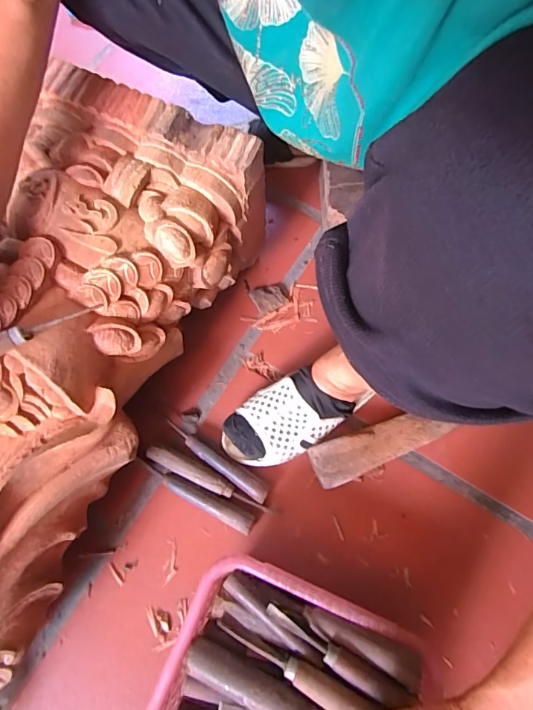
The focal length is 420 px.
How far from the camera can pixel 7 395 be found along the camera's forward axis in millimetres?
378

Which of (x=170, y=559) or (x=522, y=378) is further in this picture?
(x=170, y=559)

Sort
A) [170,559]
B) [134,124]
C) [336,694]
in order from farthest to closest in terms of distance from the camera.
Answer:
[170,559] → [134,124] → [336,694]

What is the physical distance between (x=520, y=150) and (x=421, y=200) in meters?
0.025

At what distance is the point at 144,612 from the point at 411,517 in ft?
1.051

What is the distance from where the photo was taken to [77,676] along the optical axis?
1.456 ft

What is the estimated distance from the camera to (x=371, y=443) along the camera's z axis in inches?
19.09

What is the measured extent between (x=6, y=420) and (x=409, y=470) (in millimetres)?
440

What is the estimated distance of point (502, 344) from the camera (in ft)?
0.393

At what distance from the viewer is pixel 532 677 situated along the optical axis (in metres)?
0.260

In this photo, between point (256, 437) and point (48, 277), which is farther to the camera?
point (256, 437)

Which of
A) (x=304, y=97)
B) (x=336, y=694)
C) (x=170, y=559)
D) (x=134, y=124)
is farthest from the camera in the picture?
(x=170, y=559)

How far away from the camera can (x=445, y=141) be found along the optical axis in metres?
0.109

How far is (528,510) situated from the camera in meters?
0.494

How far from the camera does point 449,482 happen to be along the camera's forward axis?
1.659 feet

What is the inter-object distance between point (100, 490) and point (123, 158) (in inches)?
13.25

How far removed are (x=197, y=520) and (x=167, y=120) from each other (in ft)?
1.418

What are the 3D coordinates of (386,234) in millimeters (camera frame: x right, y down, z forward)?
(39, -39, 134)

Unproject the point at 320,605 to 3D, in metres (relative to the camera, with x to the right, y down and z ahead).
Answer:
(0.050, 0.233, 0.389)

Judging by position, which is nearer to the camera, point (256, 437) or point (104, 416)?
point (104, 416)

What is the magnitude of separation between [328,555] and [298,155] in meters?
0.557

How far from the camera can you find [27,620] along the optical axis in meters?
0.384

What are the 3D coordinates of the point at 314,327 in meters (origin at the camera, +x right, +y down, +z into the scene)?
(0.065, -0.037, 0.565)
